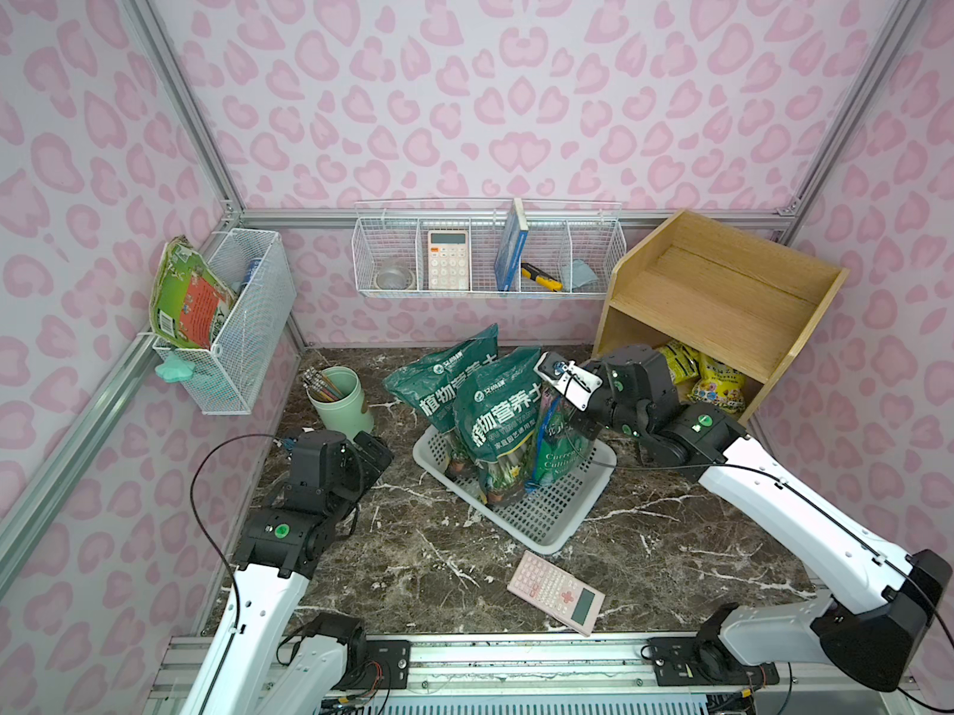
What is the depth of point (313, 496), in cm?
52.8
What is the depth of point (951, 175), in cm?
66.9
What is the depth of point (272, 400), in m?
1.141
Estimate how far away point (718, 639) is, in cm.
64.0
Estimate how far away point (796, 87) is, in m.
0.803
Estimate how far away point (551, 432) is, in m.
0.749
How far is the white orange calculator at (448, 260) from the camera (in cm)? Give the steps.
Endpoints: (448, 229), (448, 290)
Actual size ~ 12.8 cm
Size in the image = 290 - 229 = 61 px
Focal length ~ 450 px
Distance = focal length * actual size / size in the image = 450 * 12.8 / 61 = 94.4 cm
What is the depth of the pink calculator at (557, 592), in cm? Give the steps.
Endpoints: (545, 612), (569, 572)
Actual size ~ 8.0 cm
Size in the image = sqrt((569 - 545)**2 + (612 - 572)**2) = 47 px
Distance = focal length * actual size / size in the image = 450 * 8.0 / 47 = 76.6 cm
